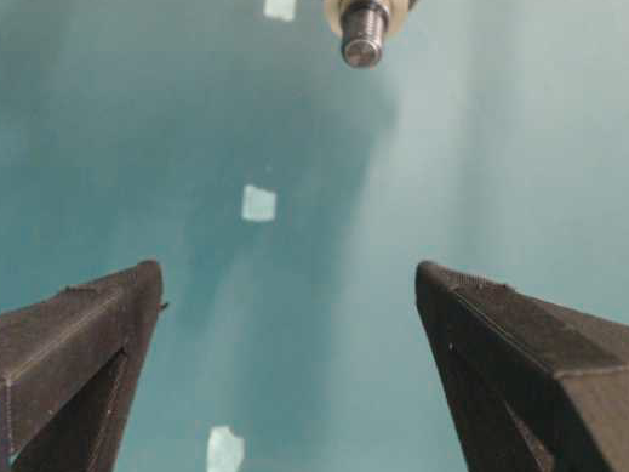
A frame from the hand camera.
How far is pixel (72,62) to pixel (402,183)? Report lengths in cm. Use a full sentence. distance from pixel (72,62) to pixel (402,183) is roughly 13.5 centimeters
How far is pixel (102,297) to pixel (112,109)? Report lengths in cm. Use a full sentence. distance from pixel (102,297) to pixel (112,109) is roughly 17.4 centimeters
How far is pixel (384,262) to pixel (203,376)? Report lengths in cm. Use a full sentence. distance from pixel (384,262) to pixel (203,376) is roughly 8.2 centimeters
What's the camera depth reading for pixel (112,109)? Report lengths in cm. Use a full sentence. Pixel (112,109) appears at a camera distance of 29.2 centimeters.
How far does the camera sit from pixel (102,297)? Report lengths in cm. Use a full sentence. The image puts pixel (102,297) at a depth of 13.3 centimeters.
Pixel (72,62) — depth? Report lengths in cm. Use a full sentence. The camera's distance to pixel (72,62) comes out to 29.0 centimeters.
